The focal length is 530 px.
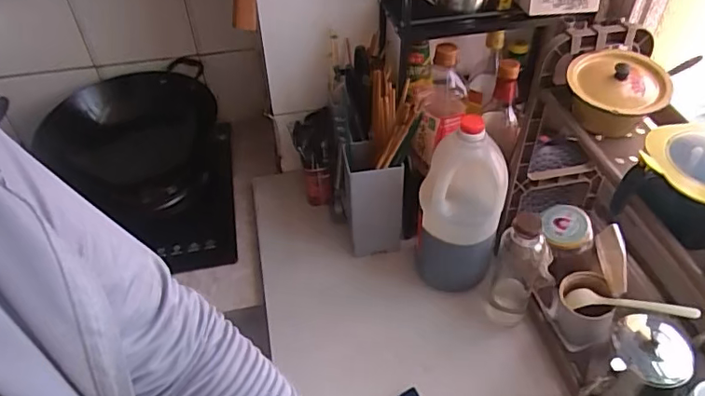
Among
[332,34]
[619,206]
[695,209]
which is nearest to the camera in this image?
[695,209]

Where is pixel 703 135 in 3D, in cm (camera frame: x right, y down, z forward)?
(34.7, -6.2, 51.6)

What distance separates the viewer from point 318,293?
34.10 inches

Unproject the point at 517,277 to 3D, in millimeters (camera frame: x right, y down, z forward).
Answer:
(245, 118, 788)

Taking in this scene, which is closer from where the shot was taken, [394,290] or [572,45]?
[572,45]

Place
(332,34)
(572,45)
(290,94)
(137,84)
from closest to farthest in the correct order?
(572,45), (332,34), (290,94), (137,84)

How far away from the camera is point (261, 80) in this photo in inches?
45.11

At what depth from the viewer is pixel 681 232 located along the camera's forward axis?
0.486 m

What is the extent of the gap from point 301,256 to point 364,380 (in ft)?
0.765

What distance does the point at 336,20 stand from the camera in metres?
0.824

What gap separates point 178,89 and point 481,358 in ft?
2.503

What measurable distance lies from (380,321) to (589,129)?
0.417m

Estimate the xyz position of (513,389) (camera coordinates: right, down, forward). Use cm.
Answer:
(22.1, 26.2, 72.6)

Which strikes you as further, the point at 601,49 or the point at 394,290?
the point at 394,290

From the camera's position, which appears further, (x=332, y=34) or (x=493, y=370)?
(x=332, y=34)

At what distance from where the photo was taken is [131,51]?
41.43 inches

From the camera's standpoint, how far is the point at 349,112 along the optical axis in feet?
2.819

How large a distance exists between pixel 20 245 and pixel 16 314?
28 millimetres

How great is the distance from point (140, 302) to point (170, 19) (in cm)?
85.2

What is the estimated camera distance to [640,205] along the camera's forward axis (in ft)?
1.682

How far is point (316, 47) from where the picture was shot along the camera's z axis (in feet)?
2.811

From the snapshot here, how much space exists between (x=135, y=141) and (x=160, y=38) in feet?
0.680

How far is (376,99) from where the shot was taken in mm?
765
